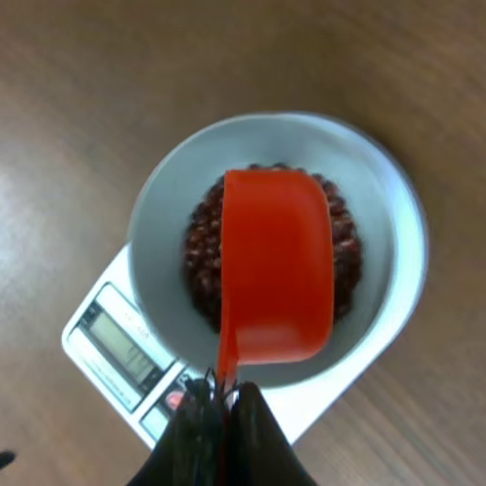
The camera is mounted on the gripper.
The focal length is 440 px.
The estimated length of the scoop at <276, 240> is 0.055 m.
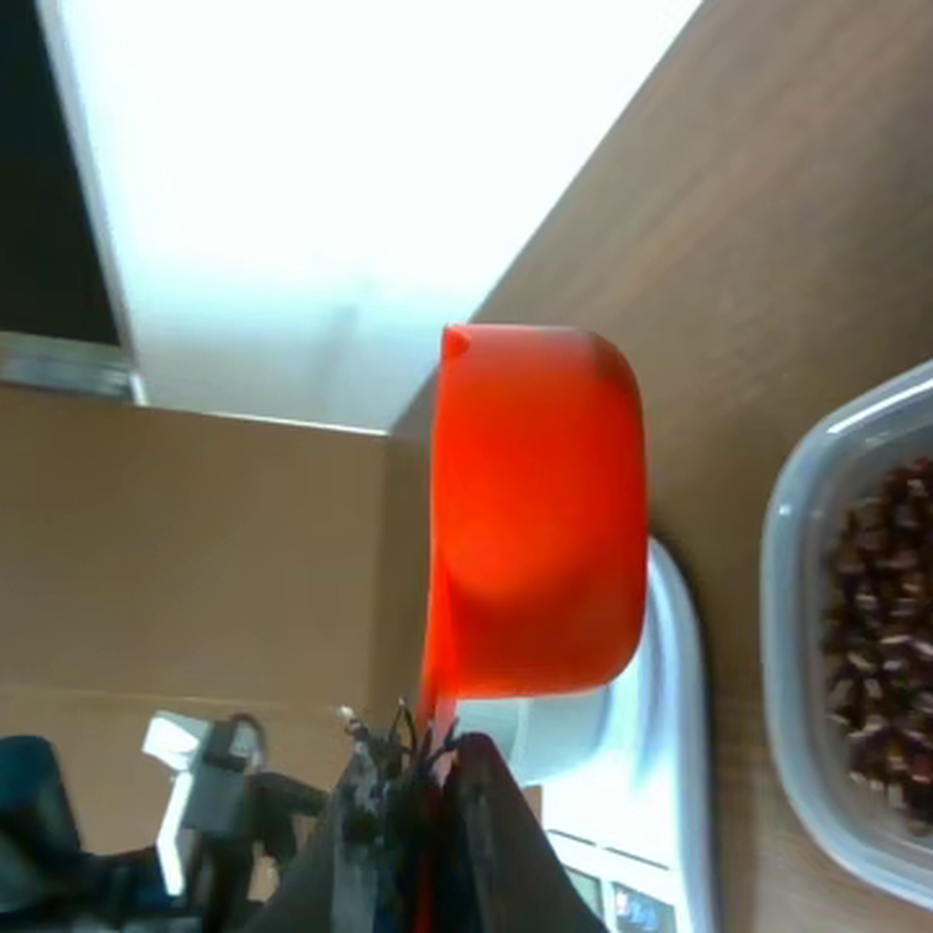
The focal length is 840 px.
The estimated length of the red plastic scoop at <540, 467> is 0.054 m.
